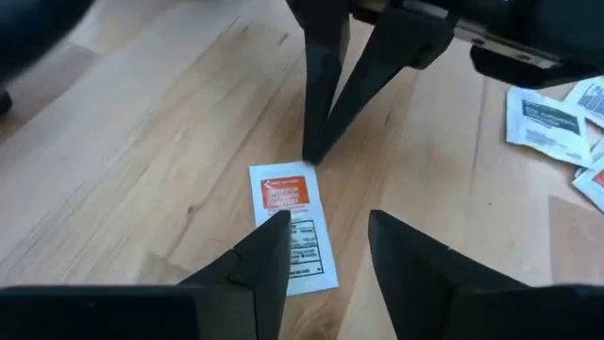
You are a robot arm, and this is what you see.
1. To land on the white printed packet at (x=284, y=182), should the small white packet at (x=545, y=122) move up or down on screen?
down
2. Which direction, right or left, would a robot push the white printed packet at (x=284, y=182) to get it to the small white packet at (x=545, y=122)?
right
